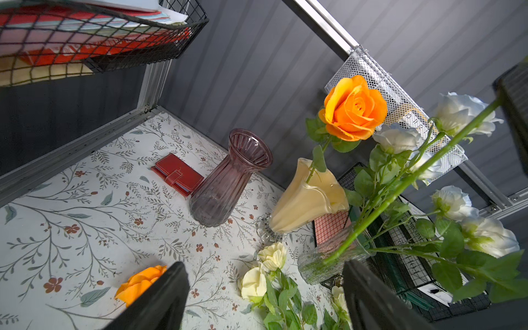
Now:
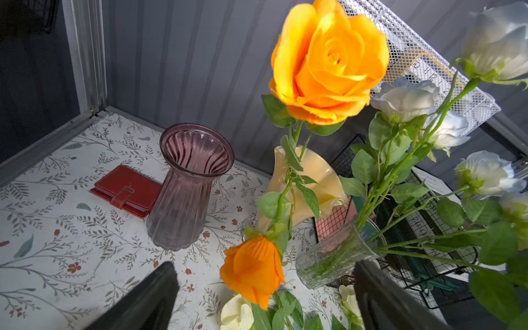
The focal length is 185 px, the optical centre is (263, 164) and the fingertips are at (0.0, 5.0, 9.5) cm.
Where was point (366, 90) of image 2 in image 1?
[373, 126]
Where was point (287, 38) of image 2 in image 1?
[336, 92]
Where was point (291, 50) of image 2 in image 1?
[337, 98]
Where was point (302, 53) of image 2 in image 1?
[341, 101]
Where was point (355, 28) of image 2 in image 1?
[371, 95]
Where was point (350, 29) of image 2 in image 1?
[369, 95]
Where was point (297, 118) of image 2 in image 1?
[331, 133]
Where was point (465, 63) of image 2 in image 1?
[437, 122]
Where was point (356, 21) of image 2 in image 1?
[373, 92]
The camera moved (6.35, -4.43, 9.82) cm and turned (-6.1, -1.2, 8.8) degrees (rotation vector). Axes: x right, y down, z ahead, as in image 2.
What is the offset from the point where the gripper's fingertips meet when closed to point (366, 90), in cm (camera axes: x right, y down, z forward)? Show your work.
Same point in image 1: (373, 126)
Lens distortion: small
Without the rotation = (373, 126) rotated by (6.1, 1.2, -8.8) degrees = (373, 87)
Disparity in x = 373 - 366 = 7 px, too small to triangulate
Depth by eye ≈ 11.7 cm
Right of the camera ≈ 6.5 cm
Down from the camera ≈ -4.4 cm
Offset = (right, down, depth) - fingertips = (6.5, -4.4, 11.7) - (0.0, 5.0, 9.5) = (6.5, -9.4, 2.2) cm
Is that point where the fingertips would close? no
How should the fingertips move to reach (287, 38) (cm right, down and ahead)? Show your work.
Same point in image 1: (336, 92)
Lens distortion: small
Without the rotation = (336, 92) rotated by (6.1, 1.2, -8.8) degrees = (330, 56)
Disparity in x = 330 - 287 = 43 px
Pixels from centre = 330 - 263 = 67 px
Depth = (focal length * move right - pixels from centre * move ahead) / disparity = (185 * 6.35 - 67 * 9.82) / 43 = (1174.75 - 657.94) / 43 = 516.81 / 43 = 12.0 cm
Right of the camera ≈ 1.5 cm
Down from the camera ≈ -7.7 cm
Offset = (right, down, depth) - fingertips = (1.5, -7.7, 12.0) - (0.0, 5.0, 9.5) = (1.5, -12.7, 2.5) cm
Is that point where the fingertips would close? no
